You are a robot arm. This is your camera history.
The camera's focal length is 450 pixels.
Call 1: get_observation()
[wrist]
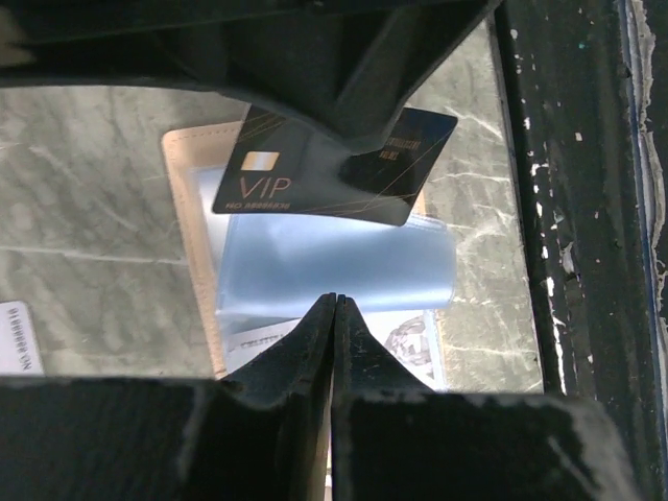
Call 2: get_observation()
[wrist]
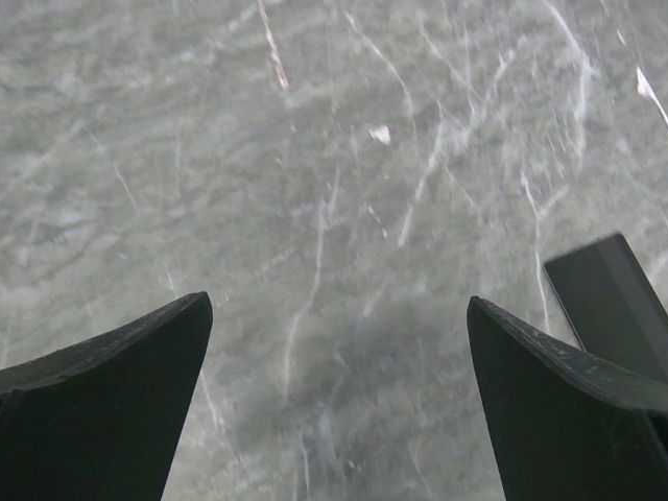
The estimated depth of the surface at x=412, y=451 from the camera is 22.1 cm.
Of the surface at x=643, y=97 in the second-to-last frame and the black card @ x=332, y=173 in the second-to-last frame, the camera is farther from the surface at x=643, y=97 in the second-to-last frame.
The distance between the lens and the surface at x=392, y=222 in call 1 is 19.8 cm.
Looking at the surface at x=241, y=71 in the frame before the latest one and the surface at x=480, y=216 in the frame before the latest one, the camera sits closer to the surface at x=241, y=71 in the frame before the latest one.
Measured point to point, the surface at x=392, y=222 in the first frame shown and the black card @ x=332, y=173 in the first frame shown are 4.1 cm apart.
